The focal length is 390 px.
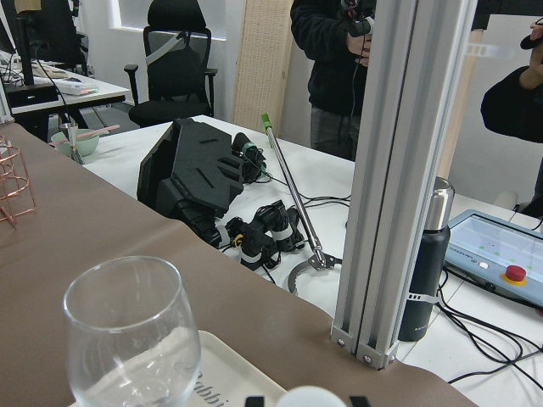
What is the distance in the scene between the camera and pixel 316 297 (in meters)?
0.654

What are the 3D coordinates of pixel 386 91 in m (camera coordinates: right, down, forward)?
(0.087, -0.085, 0.301)

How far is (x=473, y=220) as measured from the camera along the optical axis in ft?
2.757

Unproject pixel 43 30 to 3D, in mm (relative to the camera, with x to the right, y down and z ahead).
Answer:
(-1043, -782, 1780)

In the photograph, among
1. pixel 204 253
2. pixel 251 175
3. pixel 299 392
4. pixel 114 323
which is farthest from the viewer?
pixel 251 175

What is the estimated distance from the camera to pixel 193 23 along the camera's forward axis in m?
2.922

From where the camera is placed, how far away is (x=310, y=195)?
3.301ft

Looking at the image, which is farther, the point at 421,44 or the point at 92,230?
the point at 92,230

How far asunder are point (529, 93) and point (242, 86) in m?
1.880

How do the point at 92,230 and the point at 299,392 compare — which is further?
the point at 92,230

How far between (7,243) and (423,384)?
60.6 cm

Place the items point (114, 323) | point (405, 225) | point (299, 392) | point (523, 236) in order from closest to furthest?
point (299, 392), point (114, 323), point (405, 225), point (523, 236)

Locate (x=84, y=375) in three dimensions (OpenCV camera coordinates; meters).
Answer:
(-0.098, 0.091, 0.205)

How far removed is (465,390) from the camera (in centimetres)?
50.4

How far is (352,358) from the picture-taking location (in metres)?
0.417

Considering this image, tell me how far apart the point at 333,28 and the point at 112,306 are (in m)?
1.163

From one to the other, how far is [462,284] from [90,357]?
26.04 inches

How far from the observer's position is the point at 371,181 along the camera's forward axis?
337 mm

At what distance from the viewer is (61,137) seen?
115.3 cm

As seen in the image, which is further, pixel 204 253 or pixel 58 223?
pixel 58 223

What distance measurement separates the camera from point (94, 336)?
193 millimetres

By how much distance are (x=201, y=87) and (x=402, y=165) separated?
2.913 metres

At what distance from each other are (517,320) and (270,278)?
402 mm
